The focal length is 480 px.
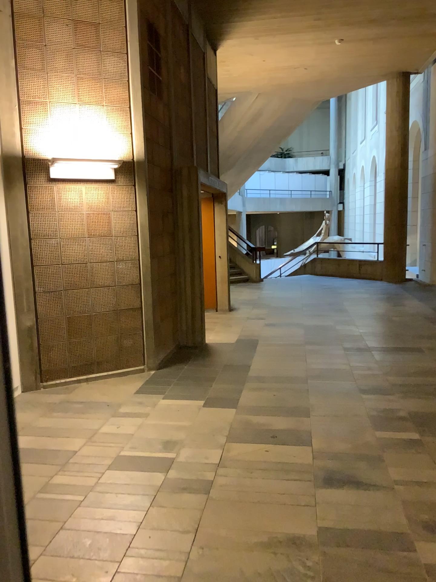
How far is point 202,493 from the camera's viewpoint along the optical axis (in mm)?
2789

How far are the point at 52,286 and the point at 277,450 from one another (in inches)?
105

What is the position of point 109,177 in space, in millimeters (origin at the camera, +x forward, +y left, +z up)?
(4785, 1069, 1060)

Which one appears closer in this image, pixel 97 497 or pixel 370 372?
pixel 97 497

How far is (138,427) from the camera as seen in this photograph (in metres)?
3.73

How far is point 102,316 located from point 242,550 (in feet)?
10.0

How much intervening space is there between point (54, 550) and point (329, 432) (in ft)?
6.59

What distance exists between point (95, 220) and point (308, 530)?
343cm

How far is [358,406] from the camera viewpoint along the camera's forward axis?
156 inches

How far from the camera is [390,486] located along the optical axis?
110 inches

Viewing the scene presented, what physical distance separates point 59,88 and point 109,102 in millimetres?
477

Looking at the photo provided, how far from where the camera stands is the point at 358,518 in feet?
8.24

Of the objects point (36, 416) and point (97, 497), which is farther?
point (36, 416)

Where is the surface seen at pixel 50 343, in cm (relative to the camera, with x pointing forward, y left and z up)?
(472, 163, -57)

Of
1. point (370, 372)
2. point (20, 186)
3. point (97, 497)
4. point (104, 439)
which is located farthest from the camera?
point (370, 372)

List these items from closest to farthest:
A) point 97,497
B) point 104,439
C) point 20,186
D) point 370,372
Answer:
point 97,497
point 104,439
point 20,186
point 370,372

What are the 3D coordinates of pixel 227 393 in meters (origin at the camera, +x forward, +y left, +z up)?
(4.41, -0.09, -0.99)

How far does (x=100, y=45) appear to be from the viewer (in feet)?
15.2

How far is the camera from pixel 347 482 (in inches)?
113

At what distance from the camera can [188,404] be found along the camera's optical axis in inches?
164

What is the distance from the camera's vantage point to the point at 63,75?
4.51 m

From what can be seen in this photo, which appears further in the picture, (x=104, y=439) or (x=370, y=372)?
(x=370, y=372)

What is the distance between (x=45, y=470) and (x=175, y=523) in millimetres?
1081
